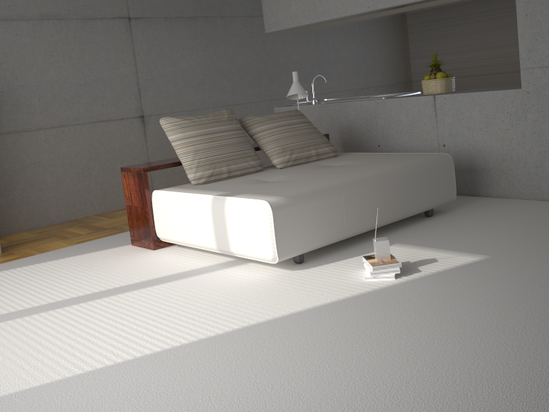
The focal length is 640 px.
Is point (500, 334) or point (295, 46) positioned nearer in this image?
point (500, 334)

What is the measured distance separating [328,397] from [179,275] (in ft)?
7.43

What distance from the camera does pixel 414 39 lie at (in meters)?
11.3

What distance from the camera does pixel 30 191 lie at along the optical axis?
23.8 feet

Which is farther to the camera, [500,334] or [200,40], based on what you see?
[200,40]

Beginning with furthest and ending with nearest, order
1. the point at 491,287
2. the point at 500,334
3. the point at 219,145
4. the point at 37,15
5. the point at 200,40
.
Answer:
the point at 200,40
the point at 37,15
the point at 219,145
the point at 491,287
the point at 500,334

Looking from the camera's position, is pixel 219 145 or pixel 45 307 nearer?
pixel 45 307

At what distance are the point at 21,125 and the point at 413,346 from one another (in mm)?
5561

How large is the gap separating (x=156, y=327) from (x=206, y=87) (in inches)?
215

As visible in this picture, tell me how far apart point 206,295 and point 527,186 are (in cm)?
329

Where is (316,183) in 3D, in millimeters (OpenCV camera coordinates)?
(315, -168, 4823)

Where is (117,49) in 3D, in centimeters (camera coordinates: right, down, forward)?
(-191, -190, 779)

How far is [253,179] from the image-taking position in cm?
548

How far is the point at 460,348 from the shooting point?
296cm

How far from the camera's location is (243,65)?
355 inches

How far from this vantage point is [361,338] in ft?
10.5

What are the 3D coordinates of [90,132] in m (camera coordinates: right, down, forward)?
(-2.18, -0.87, 7.66)

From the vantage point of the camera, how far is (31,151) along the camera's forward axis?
23.7ft

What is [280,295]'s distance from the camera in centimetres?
401

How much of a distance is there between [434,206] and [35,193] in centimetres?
443

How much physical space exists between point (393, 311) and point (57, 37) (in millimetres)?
5513

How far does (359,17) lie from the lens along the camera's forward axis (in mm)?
7257

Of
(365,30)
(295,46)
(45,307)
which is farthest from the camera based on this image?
(365,30)
